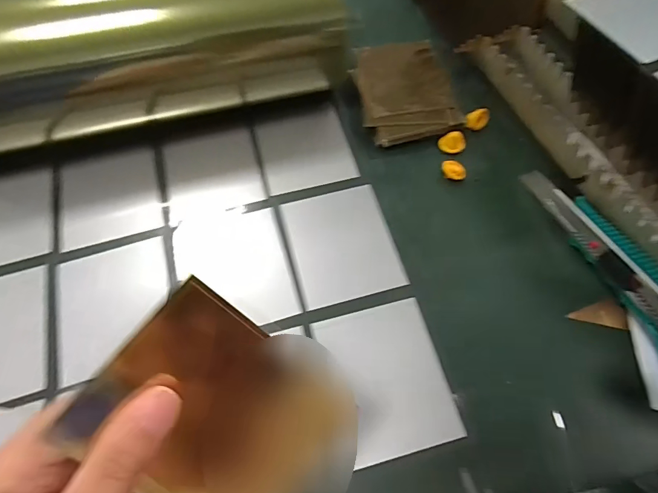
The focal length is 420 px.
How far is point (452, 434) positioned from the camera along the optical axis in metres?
0.267

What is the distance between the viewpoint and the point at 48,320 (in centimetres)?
31.3

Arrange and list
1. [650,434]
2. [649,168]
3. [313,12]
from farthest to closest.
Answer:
[313,12], [649,168], [650,434]

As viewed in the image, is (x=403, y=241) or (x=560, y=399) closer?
(x=560, y=399)

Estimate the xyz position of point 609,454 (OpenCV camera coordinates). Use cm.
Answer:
(18.0, 13.4, 26.2)

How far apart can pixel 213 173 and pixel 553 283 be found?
303 mm

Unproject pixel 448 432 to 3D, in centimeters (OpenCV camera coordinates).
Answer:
(7.8, 12.1, 26.8)

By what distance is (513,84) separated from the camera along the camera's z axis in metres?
0.369

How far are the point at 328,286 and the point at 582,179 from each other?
0.722ft

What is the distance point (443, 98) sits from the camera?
398 millimetres

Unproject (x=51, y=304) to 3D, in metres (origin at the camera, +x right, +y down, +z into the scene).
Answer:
(-0.207, 0.043, 0.318)

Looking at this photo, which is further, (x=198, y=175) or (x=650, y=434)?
(x=198, y=175)

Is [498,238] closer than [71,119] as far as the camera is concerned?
Yes

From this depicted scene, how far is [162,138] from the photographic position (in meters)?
0.395

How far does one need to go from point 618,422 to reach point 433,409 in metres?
0.122

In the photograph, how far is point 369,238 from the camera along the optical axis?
33.9cm

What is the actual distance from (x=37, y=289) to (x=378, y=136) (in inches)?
11.93

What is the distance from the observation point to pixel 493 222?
344 millimetres

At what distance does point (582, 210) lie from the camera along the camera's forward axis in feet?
1.030

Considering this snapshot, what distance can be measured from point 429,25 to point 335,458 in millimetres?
447

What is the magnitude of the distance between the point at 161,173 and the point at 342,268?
0.615ft

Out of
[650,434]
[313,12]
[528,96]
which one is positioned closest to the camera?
[650,434]

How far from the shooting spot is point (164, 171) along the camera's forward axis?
1.242ft
